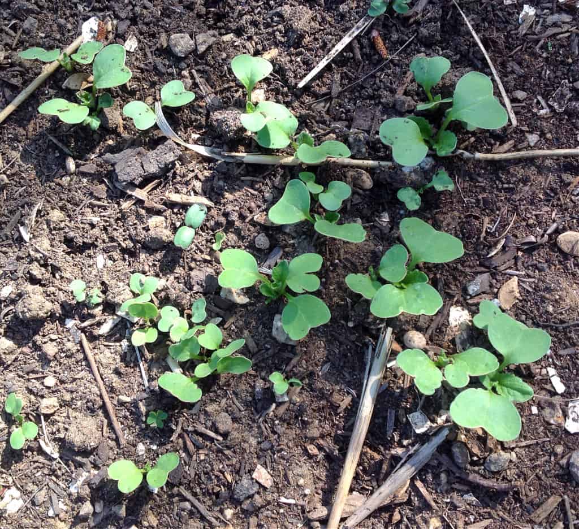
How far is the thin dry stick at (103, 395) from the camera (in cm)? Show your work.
Edge pixels: (81, 332), (123, 447)
Actual size ≈ 5.0 cm
Size in the image = √((123 − 81)² + (447 − 332)²) = 122 px
Focal length ≈ 720 px
Depth = focal length × actual size ÷ size in the image = 720 × 5.0 ÷ 122 = 29.5 cm
